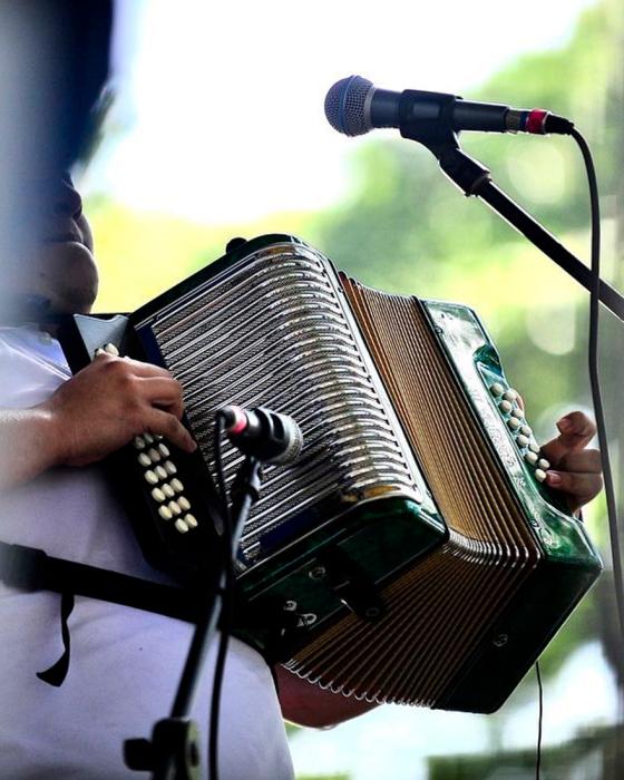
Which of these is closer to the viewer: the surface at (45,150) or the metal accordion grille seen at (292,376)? The metal accordion grille seen at (292,376)
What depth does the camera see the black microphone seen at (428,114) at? ~165.8 cm
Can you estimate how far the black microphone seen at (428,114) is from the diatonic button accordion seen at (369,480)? ~35.7 cm
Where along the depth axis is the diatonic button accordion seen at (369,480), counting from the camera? ~151.9 cm
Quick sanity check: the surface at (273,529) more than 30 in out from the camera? Yes
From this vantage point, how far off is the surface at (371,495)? ~151.1 cm
